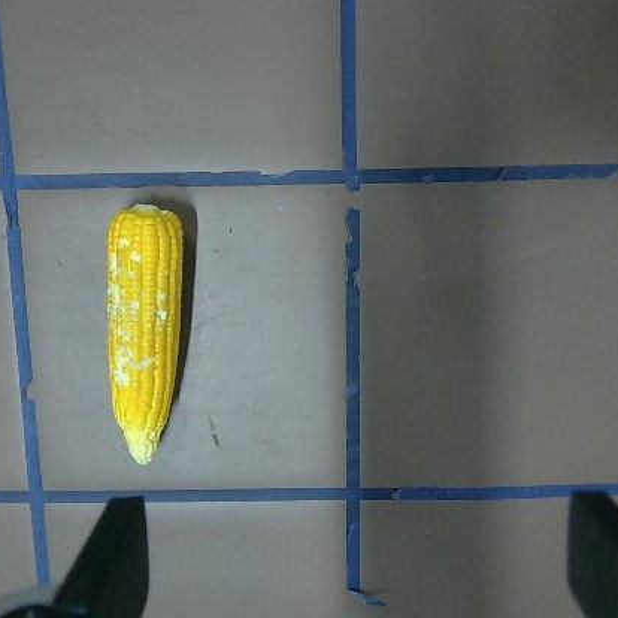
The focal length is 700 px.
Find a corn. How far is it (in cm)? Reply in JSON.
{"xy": [147, 245], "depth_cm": 44.3}
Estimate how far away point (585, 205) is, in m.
0.475
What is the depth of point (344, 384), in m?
0.502
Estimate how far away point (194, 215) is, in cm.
47.9
